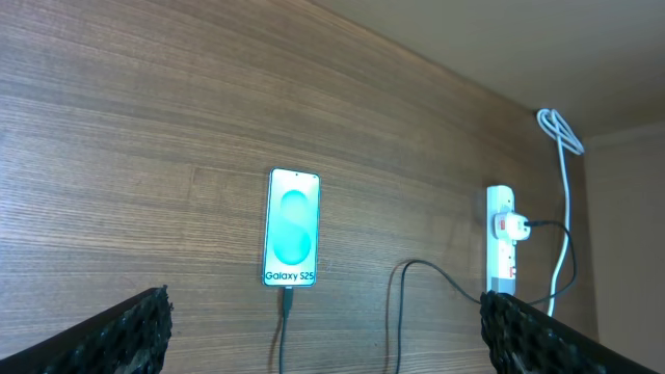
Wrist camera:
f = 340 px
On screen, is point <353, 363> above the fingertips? no
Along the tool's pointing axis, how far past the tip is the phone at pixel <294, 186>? 0.323m
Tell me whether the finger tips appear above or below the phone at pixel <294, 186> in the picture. below
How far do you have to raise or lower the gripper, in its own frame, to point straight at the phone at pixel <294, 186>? down 0.119m
